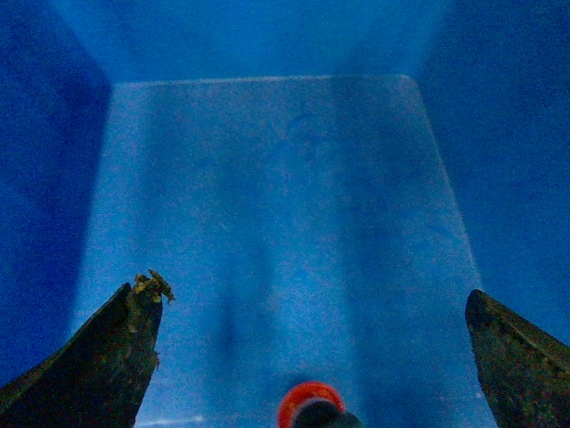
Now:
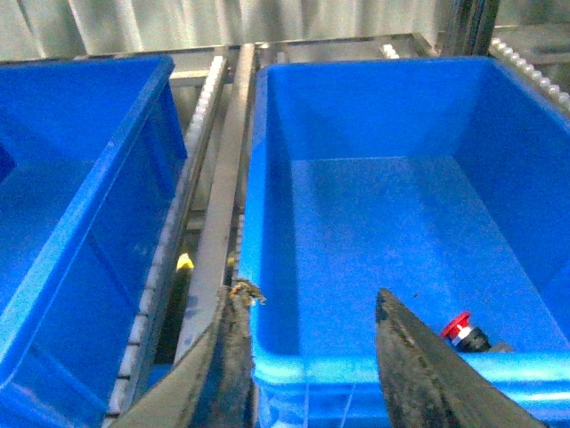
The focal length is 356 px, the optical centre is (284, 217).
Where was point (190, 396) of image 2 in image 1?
on the gripper
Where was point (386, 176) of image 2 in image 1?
[288, 120]
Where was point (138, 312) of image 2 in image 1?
out of view
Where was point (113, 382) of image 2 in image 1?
out of view
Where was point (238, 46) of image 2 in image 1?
out of view
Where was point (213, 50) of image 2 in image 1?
out of view
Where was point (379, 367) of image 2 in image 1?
on the gripper
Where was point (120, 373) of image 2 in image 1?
out of view
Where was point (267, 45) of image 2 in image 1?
out of view
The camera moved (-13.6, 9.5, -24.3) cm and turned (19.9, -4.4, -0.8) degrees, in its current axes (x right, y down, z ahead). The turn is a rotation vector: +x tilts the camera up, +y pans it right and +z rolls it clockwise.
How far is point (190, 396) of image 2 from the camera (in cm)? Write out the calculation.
Same point in image 1: it moves with the camera, so can't triangulate
Estimated depth ≈ 6.3 cm
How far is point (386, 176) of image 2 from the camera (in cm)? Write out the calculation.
Same point in image 1: (288, 120)
Lens distortion: small
Without the rotation = (288, 120) rotated by (-19.9, 4.4, 0.8) degrees = (316, 246)
Parallax in x = 316 - 386 = -70 px
Pixels from centre = 316 - 284 = 32 px
Depth = (focal length * move right - pixels from centre * move ahead) / parallax = (356 * (-13.6) - 32 * (-24.3)) / (-70) = (-4841.6 - (-777.6)) / (-70) = -4064 / (-70) = 58.1 cm
